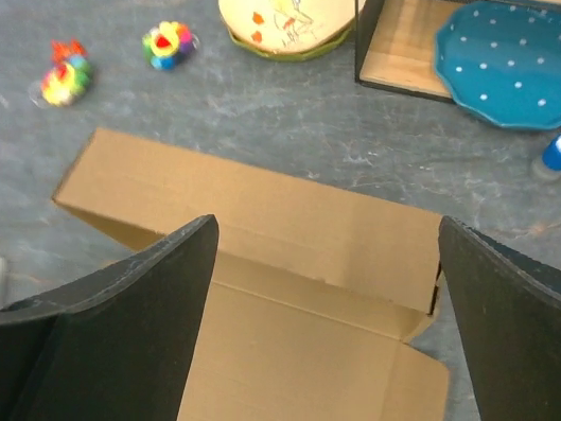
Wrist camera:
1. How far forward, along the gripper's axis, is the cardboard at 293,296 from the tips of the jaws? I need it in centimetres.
roughly 8.6 cm
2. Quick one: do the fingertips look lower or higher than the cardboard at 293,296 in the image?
higher
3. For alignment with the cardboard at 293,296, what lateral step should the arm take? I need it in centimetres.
3.5 cm to the left
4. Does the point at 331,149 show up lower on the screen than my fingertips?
no
